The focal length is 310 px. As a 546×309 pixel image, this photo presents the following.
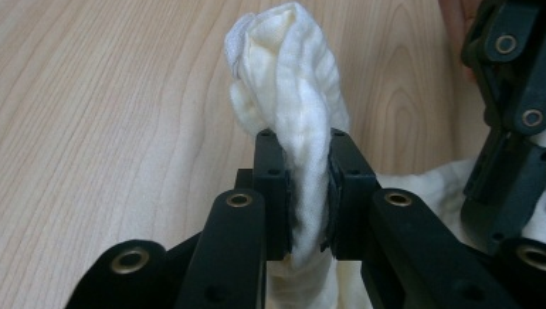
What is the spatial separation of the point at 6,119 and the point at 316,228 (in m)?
0.18

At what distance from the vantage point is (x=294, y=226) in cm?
9.1

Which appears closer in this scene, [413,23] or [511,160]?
[511,160]

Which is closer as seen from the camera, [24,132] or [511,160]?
[511,160]

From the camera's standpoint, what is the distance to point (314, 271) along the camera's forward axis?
0.10m

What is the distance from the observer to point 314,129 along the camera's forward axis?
0.10 meters

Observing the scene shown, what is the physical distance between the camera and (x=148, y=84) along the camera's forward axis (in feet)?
0.60

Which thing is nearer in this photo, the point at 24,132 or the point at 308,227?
the point at 308,227

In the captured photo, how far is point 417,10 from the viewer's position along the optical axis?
0.713 feet

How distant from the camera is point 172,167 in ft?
0.53

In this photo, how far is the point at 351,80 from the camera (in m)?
0.19

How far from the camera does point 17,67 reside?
0.610ft

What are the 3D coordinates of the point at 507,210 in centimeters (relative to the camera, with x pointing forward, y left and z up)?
(9.0, -7.0, -1.7)

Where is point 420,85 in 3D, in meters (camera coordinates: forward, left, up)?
(0.190, -0.092, 0.043)

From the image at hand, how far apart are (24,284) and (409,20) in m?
0.27

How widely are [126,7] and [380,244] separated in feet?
0.73

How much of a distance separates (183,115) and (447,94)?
6.29 inches

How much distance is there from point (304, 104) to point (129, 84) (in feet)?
0.43

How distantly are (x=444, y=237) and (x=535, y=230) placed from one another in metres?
0.06

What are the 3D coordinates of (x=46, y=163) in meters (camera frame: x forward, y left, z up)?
(0.161, 0.119, -0.005)

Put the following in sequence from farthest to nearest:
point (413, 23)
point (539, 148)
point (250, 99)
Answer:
point (413, 23) > point (250, 99) > point (539, 148)

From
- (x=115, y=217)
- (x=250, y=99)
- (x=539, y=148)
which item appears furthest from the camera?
(x=115, y=217)

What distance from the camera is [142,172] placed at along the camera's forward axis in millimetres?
161
